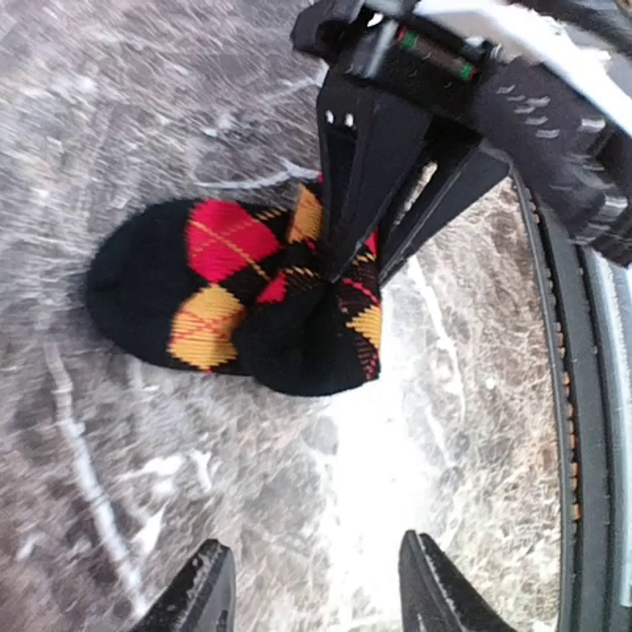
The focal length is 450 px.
Gripper-frame vertical error to the argyle sock at [200, 286]? Up: 0.026 metres.
Tell me whether the argyle sock at [200, 286] is left or right of the end effector. Left.
What's the z-distance of the argyle sock at [200, 286] from the camera? 0.179 metres.
